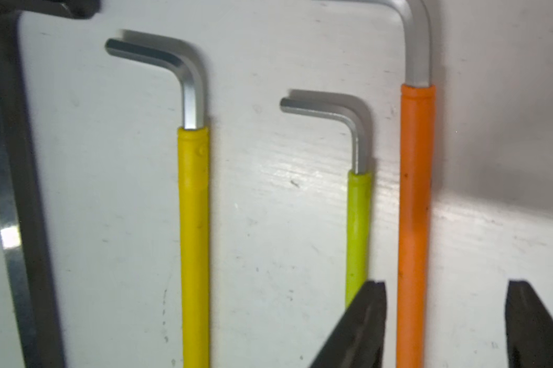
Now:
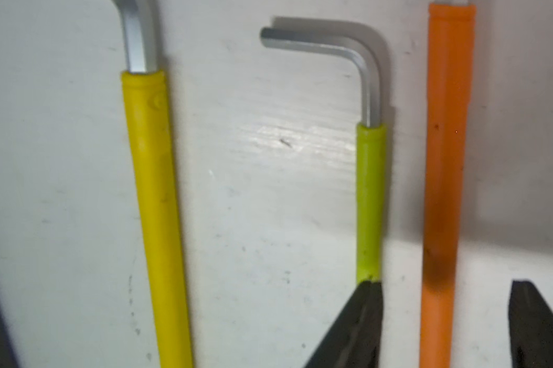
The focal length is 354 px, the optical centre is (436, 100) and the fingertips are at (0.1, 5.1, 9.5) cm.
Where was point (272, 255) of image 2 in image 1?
[279, 275]
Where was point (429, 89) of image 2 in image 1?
[400, 147]
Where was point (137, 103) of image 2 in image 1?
[187, 151]
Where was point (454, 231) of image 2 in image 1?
[424, 261]
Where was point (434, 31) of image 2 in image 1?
[404, 105]
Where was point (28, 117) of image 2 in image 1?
[104, 158]
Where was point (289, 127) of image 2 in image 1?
[298, 171]
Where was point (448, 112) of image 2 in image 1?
[416, 164]
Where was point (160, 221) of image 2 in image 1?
[194, 244]
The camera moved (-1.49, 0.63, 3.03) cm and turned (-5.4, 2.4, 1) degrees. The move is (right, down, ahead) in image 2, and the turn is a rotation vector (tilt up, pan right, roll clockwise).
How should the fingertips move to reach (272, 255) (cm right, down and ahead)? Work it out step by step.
Match in image 1: (279, 275)
Lens distortion: small, but non-square pixels can throw off triangulation
Depth by eye ≈ 11.8 cm
Right of the camera ≈ -5.5 cm
Down from the camera ≈ 4.8 cm
From the fingertips = (right, down, depth) - fingertips = (-5.5, 4.8, 11.8) - (0.1, 5.1, 9.5) = (-5.6, -0.3, 2.3) cm
Would the fingertips close on that exact spot? no
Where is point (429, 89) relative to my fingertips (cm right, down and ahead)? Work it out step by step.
Match in image 1: (400, 147)
Lens distortion: small
With the camera's turn undone = (400, 147) rotated by (5.4, -2.4, -1) degrees = (386, 114)
Disparity in x = 386 - 429 = -43 px
Pixels from centre = 386 - 436 = -50 px
Depth = (focal length × move right - pixels from centre × move ahead) / disparity = (354 × (-1.49) - (-50) × 3.03) / (-43) = (-527.46 - (-151.5)) / (-43) = -375.96 / (-43) = 8.7 cm
Right of the camera = (x - centre x) × depth / focal length = (429 - 436) × 8.7 / 354 = -0.2 cm
Down from the camera = (y - centre y) × depth / focal length = (89 - 100) × 8.7 / 354 = -0.3 cm
From the fingertips = (right, down, depth) - fingertips = (-0.2, -0.3, 8.7) - (0.1, 5.1, 9.5) = (-0.3, -5.4, -0.8) cm
Would the fingertips close on that exact spot? no
